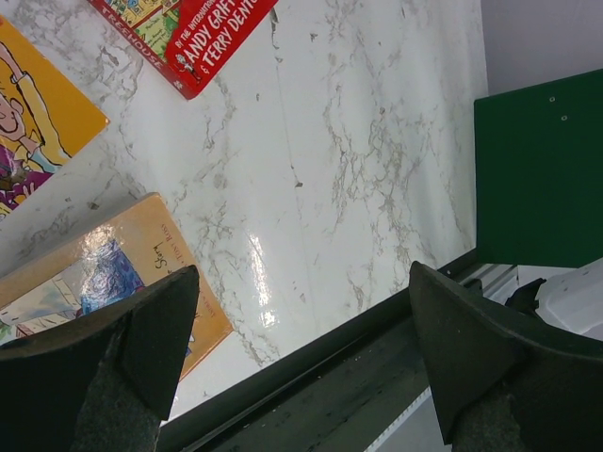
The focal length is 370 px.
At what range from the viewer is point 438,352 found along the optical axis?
0.378 ft

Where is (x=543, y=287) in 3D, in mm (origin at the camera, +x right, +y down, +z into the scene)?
(295, 75, 455)

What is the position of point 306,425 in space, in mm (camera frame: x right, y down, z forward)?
(0, 193, 357)

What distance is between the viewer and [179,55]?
257 millimetres

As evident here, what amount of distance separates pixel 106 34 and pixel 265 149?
14.2cm

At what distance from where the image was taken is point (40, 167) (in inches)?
7.82

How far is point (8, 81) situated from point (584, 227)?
0.654 m

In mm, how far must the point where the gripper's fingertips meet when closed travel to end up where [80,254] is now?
145

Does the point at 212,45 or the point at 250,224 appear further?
the point at 250,224

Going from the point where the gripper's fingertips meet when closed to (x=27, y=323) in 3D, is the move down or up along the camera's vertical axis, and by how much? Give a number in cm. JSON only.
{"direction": "down", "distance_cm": 3.4}

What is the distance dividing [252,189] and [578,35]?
2.175 ft

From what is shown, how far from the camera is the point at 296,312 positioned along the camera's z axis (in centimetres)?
35.4

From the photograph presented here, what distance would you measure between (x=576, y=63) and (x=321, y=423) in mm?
708

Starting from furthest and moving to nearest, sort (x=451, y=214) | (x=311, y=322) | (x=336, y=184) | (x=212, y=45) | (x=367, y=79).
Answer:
(x=451, y=214) > (x=367, y=79) > (x=336, y=184) > (x=311, y=322) > (x=212, y=45)

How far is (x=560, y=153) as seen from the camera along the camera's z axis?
54.5cm

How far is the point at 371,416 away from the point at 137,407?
39.0 cm

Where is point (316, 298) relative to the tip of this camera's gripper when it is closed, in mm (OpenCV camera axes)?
(11, 54, 223)

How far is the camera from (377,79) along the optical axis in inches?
17.52

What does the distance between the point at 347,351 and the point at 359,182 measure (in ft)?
0.625

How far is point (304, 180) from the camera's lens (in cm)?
36.2

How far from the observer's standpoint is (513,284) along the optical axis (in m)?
0.759

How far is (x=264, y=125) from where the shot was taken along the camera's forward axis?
328 mm

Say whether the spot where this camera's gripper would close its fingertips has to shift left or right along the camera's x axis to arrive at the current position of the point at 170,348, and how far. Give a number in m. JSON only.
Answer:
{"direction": "left", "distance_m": 0.042}

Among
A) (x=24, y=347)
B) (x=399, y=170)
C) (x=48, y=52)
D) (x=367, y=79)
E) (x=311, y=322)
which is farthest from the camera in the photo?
(x=399, y=170)

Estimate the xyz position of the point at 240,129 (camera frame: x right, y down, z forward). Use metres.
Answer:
(-0.056, -0.083, 0.312)

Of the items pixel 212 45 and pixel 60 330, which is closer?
pixel 60 330

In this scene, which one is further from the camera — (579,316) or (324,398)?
(579,316)
